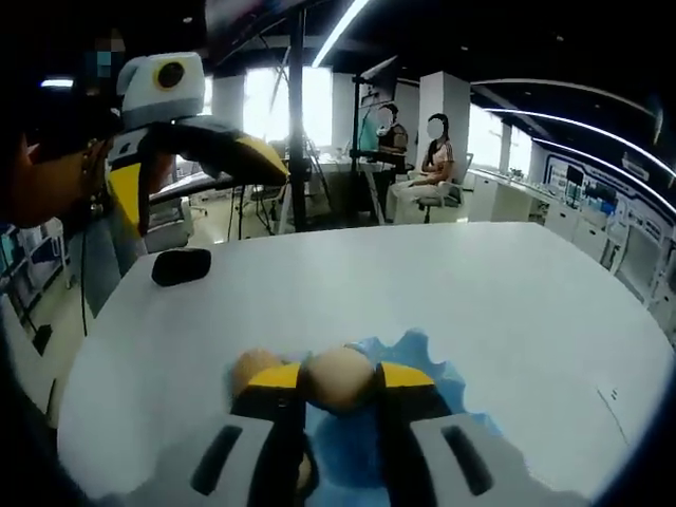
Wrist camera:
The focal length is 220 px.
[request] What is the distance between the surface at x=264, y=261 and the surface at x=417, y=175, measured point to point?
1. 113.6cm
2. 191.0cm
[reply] 2
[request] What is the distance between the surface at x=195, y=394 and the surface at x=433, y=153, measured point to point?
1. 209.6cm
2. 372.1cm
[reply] 1
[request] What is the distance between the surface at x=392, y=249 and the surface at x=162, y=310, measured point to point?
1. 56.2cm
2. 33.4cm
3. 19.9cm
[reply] 2
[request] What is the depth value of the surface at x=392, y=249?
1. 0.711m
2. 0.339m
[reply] 2
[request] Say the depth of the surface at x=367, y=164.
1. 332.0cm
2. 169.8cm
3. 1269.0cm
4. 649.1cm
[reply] 2
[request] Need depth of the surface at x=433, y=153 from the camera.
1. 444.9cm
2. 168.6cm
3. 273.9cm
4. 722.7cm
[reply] 2
